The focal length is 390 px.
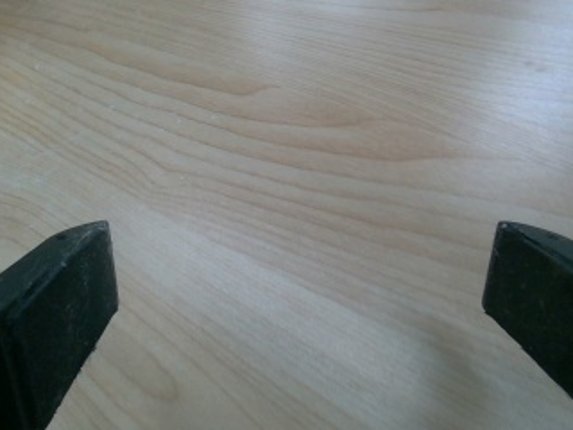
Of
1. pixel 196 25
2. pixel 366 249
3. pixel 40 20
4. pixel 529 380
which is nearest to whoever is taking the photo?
pixel 529 380

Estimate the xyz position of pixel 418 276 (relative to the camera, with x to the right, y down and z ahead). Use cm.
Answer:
(4.2, 2.0, 12.7)

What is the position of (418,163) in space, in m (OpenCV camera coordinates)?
(0.051, -0.020, 0.154)

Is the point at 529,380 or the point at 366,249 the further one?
the point at 366,249

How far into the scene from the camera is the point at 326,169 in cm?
15.6

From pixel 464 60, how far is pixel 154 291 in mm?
174

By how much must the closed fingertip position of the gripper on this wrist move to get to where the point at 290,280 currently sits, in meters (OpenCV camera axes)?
(-0.002, 0.015, 0.016)

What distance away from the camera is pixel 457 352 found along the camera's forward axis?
4.43 inches

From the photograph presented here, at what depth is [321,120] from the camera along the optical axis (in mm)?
172

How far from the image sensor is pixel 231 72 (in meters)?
0.198

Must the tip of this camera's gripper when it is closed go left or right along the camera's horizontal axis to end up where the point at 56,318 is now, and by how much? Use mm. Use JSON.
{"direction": "left", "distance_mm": 45}

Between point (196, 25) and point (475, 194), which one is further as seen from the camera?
point (196, 25)

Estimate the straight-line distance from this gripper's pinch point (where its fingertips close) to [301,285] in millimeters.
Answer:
23

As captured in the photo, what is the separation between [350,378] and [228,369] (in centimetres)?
3.5

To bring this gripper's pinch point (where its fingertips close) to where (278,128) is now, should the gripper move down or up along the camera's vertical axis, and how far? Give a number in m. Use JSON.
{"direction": "up", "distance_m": 0.045}

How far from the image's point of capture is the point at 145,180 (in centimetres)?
16.0

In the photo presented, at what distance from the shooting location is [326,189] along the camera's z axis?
150mm

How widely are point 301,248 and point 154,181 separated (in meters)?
0.068

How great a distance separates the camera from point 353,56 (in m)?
0.197

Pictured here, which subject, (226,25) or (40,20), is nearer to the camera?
(226,25)

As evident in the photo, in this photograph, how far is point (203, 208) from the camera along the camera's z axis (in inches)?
5.87

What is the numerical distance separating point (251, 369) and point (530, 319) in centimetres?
7.2

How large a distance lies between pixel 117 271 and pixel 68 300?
0.066 m

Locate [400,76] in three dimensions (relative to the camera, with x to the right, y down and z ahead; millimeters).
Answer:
(53, -65, 185)

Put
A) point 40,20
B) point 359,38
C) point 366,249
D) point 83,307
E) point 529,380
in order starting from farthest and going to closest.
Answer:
point 40,20
point 359,38
point 366,249
point 529,380
point 83,307

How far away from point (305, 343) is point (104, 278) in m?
0.061

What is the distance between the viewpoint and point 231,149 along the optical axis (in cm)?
16.6
